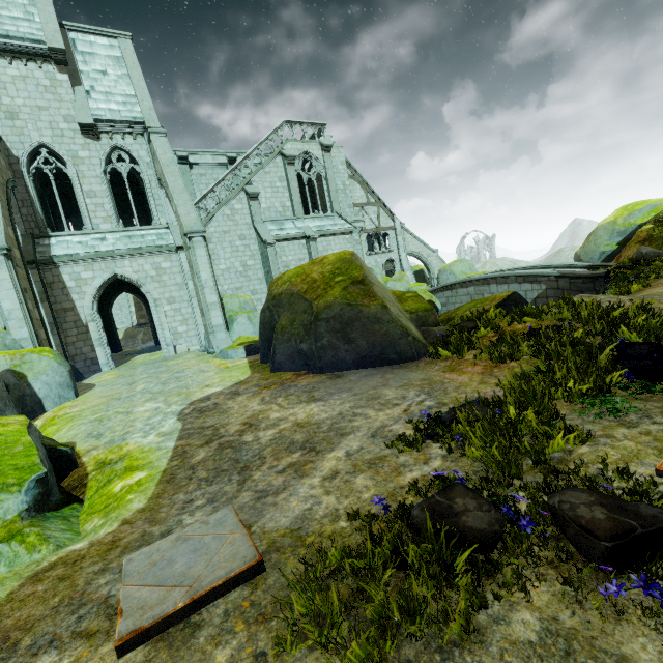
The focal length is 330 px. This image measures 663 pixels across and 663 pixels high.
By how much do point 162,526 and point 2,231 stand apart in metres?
14.6

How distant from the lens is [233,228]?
2155 cm

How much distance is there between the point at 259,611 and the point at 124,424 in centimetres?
694

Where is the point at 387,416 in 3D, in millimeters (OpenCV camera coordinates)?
(930, 1408, 5461)

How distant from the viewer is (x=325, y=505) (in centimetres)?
343

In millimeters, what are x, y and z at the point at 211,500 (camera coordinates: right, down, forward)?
(-1445, 2046, 4004)

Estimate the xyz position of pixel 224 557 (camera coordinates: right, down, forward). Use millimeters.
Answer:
(-874, 1846, 2703)

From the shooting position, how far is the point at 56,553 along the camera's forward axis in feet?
11.4

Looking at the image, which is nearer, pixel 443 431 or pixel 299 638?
pixel 299 638

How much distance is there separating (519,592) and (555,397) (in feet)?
10.1

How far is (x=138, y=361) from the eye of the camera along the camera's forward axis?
1942 cm

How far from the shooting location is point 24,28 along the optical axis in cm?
1559

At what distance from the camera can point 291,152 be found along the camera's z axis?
74.4ft

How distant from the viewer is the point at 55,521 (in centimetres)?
429

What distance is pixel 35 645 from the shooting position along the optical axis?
7.83ft

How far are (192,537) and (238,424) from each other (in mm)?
3351

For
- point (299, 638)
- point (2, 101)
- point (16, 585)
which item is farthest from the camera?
point (2, 101)

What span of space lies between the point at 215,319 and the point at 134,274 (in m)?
5.85

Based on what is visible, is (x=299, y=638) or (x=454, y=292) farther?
(x=454, y=292)

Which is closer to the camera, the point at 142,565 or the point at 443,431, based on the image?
the point at 142,565

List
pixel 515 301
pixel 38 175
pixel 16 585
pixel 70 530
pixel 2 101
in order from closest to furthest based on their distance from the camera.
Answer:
pixel 16 585 < pixel 70 530 < pixel 515 301 < pixel 2 101 < pixel 38 175

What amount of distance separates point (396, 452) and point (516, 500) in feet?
5.43

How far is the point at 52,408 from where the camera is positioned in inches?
432
